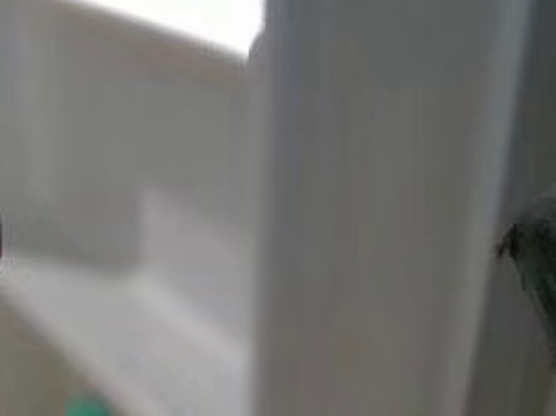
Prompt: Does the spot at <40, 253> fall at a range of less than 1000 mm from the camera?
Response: Yes.

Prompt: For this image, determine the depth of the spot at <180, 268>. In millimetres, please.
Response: 449 mm.

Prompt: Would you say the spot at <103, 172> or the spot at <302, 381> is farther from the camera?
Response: The spot at <103, 172>.

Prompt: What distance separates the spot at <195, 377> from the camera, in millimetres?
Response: 415 mm.

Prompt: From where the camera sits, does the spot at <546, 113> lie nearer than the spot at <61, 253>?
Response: Yes.

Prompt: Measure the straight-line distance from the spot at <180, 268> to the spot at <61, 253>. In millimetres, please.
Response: 102 mm.

